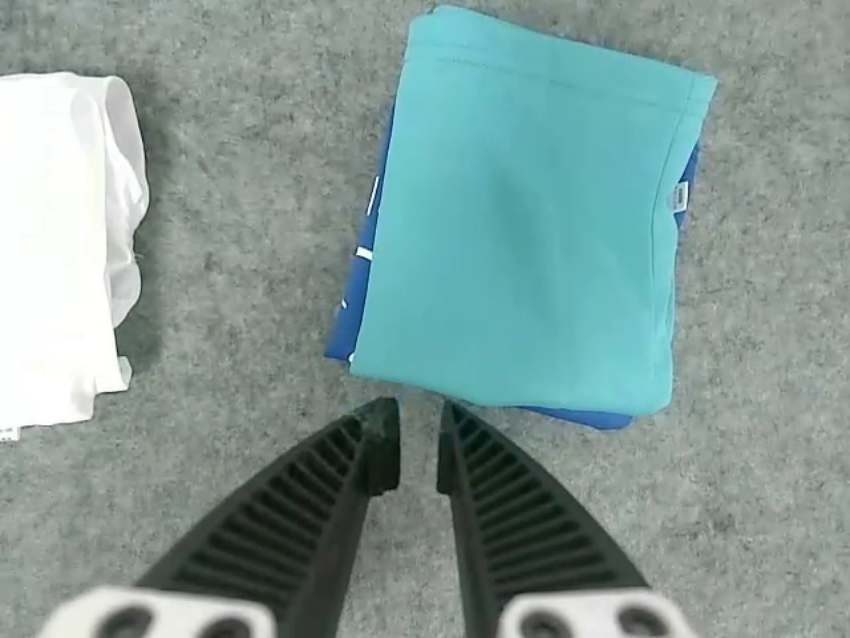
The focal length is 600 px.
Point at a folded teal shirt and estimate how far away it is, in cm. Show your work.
Pixel: (531, 213)
Endpoints: (490, 405), (584, 44)
Size in pixels = √((584 − 490)² + (405 − 44)²) = 373 px
Real size ≈ 16.8 cm
Distance from the camera = focal length × real size / size in pixels = 600 × 16.8 / 373 = 27.0 cm
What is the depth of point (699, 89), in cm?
26.7
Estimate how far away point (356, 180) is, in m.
0.296
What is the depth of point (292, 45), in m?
0.290
